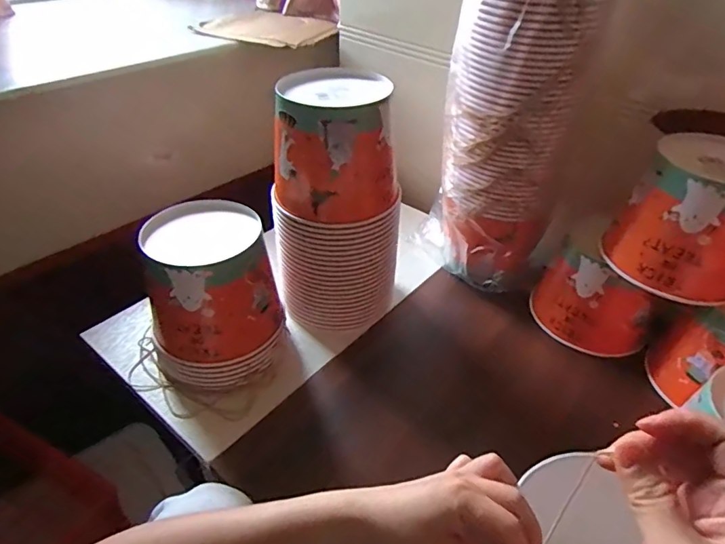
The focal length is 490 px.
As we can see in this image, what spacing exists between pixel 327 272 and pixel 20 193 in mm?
547

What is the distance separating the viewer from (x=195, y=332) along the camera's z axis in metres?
0.55

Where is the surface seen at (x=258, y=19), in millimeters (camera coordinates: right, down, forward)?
(-242, -586, 1137)

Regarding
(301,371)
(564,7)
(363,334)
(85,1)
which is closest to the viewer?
(564,7)

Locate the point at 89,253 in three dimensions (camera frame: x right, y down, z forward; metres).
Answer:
(-0.493, -0.034, 0.886)

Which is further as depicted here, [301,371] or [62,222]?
[62,222]

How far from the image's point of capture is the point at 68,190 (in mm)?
849

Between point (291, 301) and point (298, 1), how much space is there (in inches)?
32.76

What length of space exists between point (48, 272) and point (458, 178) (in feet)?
2.36

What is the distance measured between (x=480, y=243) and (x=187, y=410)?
444 mm

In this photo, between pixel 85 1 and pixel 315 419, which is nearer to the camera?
pixel 315 419

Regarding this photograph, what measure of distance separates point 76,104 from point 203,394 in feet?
1.66

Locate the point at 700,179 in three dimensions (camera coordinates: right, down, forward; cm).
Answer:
(33.9, -9.3, 49.2)

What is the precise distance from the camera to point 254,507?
35.7 cm

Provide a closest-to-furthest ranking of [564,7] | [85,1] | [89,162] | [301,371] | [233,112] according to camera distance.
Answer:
1. [564,7]
2. [301,371]
3. [89,162]
4. [233,112]
5. [85,1]

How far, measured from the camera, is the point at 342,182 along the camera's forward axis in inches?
21.86

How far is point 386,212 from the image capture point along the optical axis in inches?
24.03

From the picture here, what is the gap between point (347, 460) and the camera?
550 mm

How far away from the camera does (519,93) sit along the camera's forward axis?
1.884 feet

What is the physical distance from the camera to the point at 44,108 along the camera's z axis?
724mm

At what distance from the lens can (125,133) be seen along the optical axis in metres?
0.85

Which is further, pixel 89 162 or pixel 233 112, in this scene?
pixel 233 112

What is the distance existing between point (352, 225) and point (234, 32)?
27.74 inches
